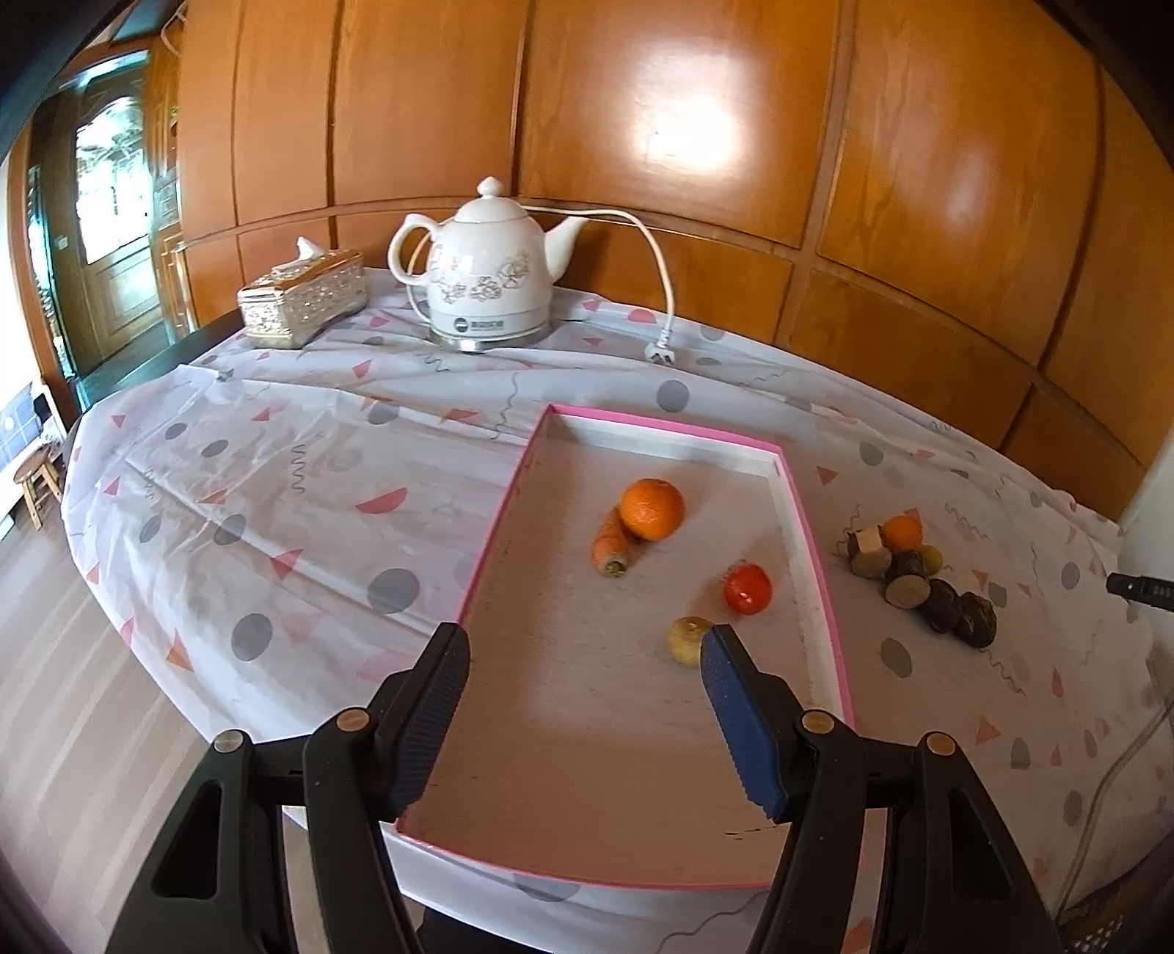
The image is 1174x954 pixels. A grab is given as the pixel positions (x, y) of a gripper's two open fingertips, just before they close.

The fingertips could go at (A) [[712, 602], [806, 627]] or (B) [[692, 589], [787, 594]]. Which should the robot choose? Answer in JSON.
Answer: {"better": "B", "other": "blocked"}

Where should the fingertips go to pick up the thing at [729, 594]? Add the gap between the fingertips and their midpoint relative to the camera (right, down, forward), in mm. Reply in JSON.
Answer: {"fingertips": [[706, 578], [779, 619]], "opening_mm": 50, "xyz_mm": [92, 50, 247]}

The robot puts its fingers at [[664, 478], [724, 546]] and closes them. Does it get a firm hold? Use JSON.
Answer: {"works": false, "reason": "misses"}

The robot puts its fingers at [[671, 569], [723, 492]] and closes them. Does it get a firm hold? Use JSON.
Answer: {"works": false, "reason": "slips"}

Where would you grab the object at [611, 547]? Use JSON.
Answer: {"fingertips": [[612, 491], [668, 567]]}

